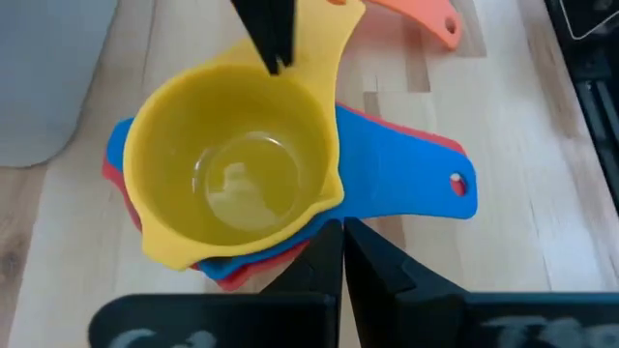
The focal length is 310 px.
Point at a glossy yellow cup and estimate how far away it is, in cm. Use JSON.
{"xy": [233, 145], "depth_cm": 14.7}
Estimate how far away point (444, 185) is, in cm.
13.2
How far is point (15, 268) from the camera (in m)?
0.15
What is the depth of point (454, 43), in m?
0.21
